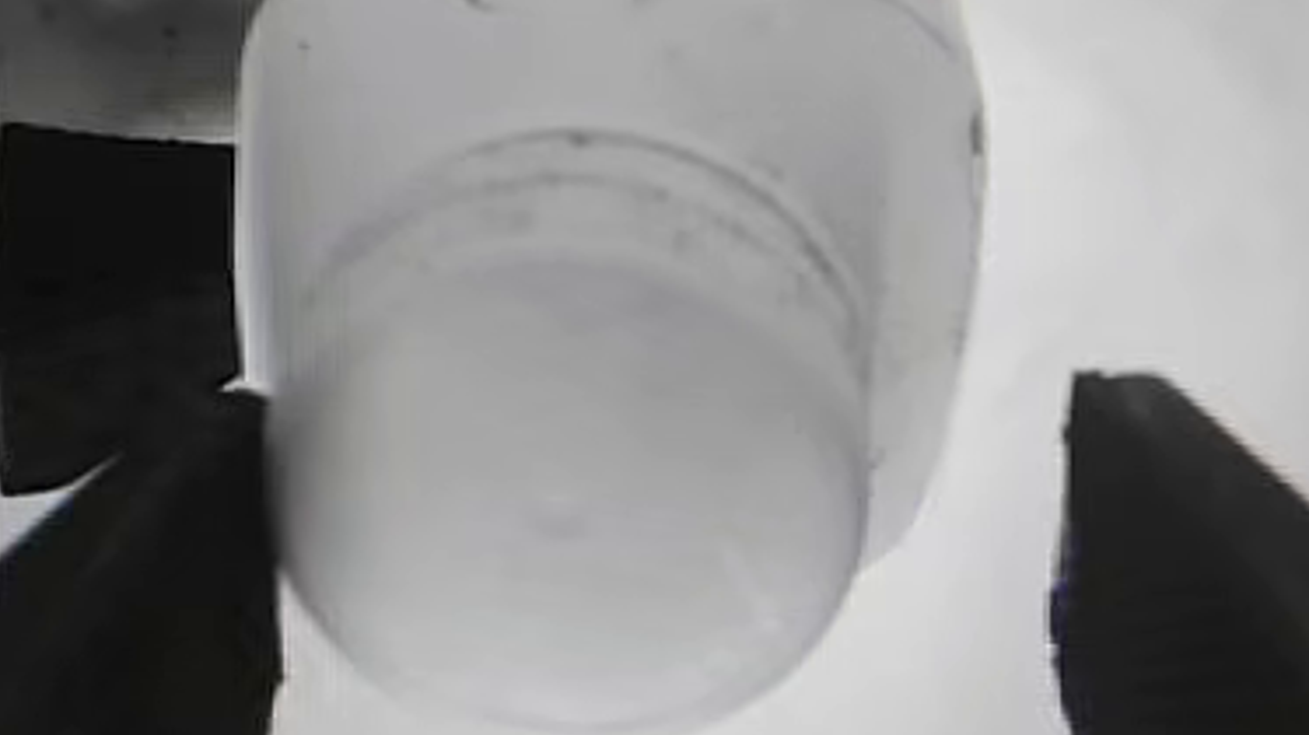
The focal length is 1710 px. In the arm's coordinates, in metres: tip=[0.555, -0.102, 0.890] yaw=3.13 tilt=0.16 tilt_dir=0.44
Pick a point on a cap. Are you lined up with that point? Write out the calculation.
Cap: pixel (561, 495)
Where the gripper would land: (674, 510)
Gap right in the image ≈ -0.006 m
Gap up in the image ≈ 0.011 m
Image right, in the arm's axes = (cos(yaw), sin(yaw)) = (cos(3.13), sin(3.13)) = (-1.000, 0.012)
Image up, in the arm's axes = (-sin(yaw), cos(yaw)) = (-0.012, -1.000)
Move = gap right · image right + gap up · image up = -0.006 · (-1.000, 0.012) + 0.011 · (-0.012, -1.000) = (0.006, -0.011) m
Goal = tip + move = (0.555, -0.102) + (0.006, -0.011) = (0.561, -0.113) m
Distance to move = √(0.006² + (-0.011)²) = 0.013 m
Lined up (within 0.02 m)? 0.013 < 0.02, so yes
